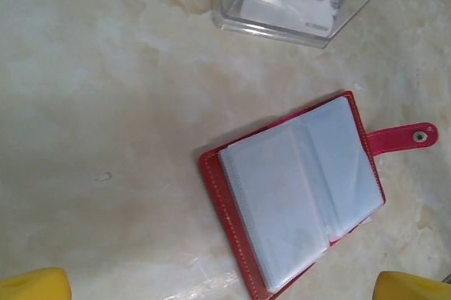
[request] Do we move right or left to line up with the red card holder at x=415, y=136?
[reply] Right.
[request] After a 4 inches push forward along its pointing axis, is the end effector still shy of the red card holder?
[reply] Yes.
